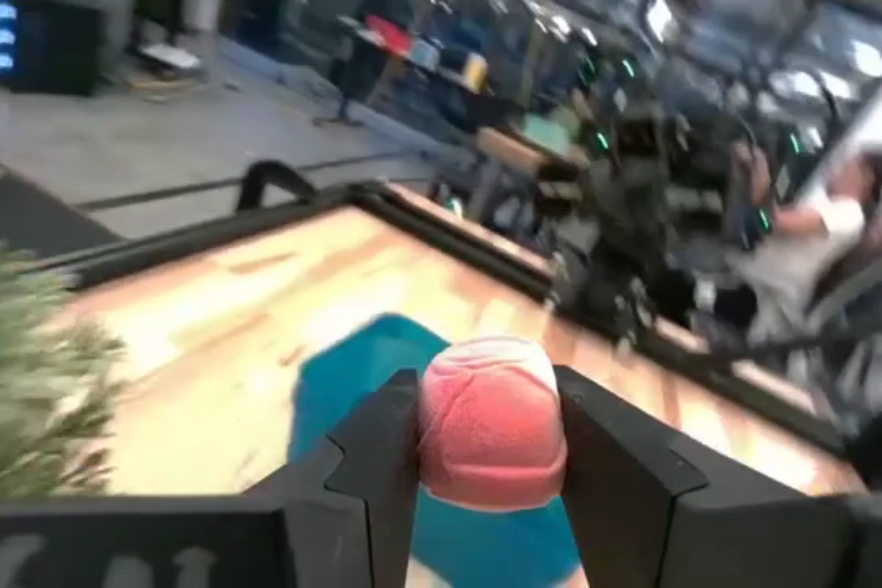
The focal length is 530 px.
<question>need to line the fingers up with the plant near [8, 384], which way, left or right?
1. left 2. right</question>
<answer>1</answer>
